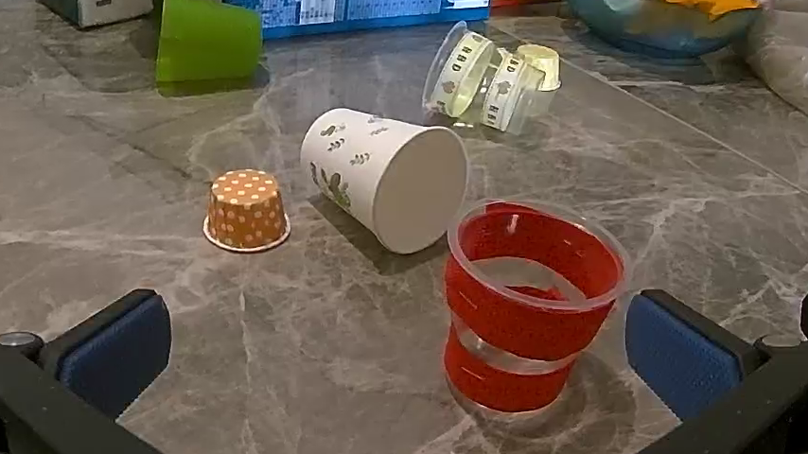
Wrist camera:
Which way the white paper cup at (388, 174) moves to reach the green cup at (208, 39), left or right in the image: left.
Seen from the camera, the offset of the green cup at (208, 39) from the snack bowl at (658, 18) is 16.0 inches to the left, 1.7 inches down and 5.2 inches back.
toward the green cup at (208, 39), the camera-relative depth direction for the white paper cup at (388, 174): farther
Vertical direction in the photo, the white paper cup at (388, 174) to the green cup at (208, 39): up.
